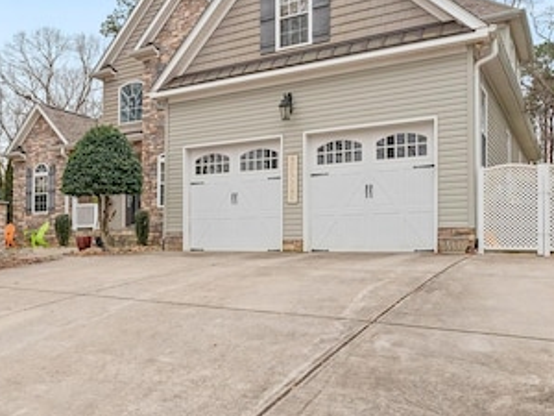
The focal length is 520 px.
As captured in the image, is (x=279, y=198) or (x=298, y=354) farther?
(x=279, y=198)

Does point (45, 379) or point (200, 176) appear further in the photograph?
point (200, 176)

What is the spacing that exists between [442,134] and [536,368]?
6485 mm

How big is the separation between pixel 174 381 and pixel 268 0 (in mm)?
9476

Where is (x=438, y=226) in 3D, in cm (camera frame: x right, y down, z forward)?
(246, 32, 922)

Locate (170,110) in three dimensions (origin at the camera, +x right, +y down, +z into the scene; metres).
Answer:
(-2.38, -2.15, 11.36)

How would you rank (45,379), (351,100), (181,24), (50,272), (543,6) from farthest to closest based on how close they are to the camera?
(543,6), (181,24), (351,100), (50,272), (45,379)

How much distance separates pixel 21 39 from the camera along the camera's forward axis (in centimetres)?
3077

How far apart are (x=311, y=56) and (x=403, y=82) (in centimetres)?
165

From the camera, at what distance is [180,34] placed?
14.8 meters

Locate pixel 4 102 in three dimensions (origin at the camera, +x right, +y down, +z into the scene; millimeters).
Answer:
(-17542, -6893, 31064)

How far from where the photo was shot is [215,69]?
1105 centimetres

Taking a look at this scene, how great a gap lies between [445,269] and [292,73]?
4.92 meters

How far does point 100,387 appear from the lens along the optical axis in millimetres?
2757

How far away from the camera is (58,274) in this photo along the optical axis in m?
6.62

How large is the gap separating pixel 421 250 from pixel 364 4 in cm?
447

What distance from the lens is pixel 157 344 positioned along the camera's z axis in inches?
138

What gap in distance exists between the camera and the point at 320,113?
9993 mm

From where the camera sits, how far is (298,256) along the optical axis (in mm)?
8726

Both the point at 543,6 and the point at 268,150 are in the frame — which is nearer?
the point at 268,150

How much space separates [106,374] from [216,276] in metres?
3.29

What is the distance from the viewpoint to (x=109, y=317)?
13.9ft

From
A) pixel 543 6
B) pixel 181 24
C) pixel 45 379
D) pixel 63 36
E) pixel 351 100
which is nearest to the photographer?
pixel 45 379
